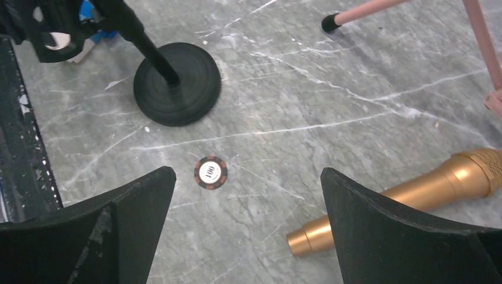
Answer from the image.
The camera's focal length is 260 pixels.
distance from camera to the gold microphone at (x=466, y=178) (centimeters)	24.8
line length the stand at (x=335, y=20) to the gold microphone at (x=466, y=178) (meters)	0.226
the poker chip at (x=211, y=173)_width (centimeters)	4.0
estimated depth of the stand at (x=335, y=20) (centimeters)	31.7
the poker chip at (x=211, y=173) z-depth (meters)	0.308
